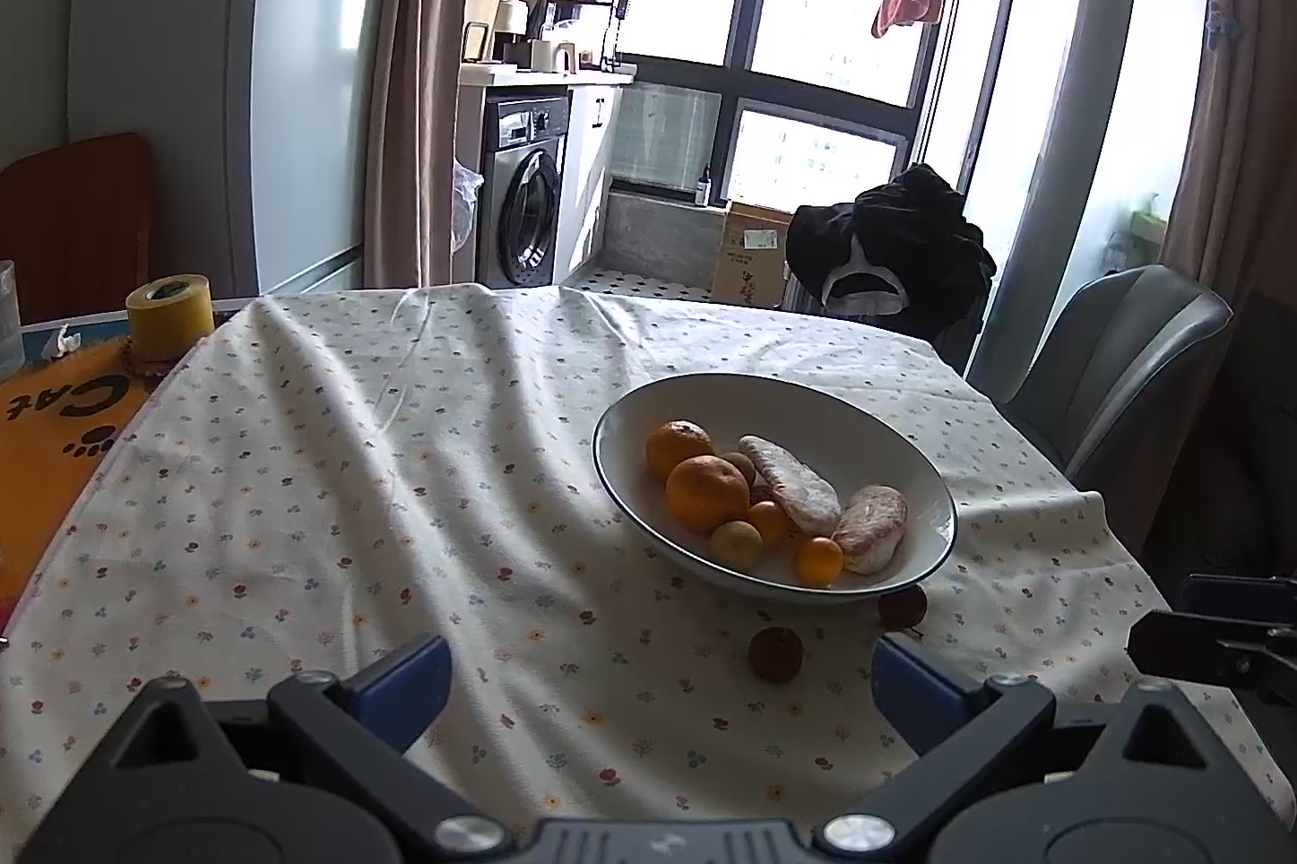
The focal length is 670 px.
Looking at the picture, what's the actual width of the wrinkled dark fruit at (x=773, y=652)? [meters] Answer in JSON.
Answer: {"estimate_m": 0.025}
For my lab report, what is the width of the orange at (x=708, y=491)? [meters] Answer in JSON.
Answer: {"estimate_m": 0.041}
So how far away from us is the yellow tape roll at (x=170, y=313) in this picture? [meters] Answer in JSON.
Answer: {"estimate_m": 0.423}
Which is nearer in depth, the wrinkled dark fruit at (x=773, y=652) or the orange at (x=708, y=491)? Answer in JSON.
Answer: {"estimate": "wrinkled dark fruit"}
